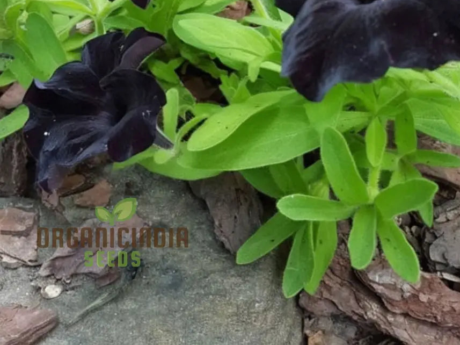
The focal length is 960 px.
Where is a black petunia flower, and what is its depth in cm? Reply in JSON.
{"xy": [381, 9], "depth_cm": 28.4}
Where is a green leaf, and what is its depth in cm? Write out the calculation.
Position in the image: (260, 141)
Edge pixels: (184, 165), (313, 127)
Size in the image = √((313 − 184)² + (165 − 127)²) = 134 px
True size ≈ 4.9 cm
Distance = focal length × true size ÷ size in the image = 960 × 4.9 ÷ 134 = 35.1 cm
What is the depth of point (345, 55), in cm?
28.1
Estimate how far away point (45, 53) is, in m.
0.387
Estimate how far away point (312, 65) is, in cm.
28.6
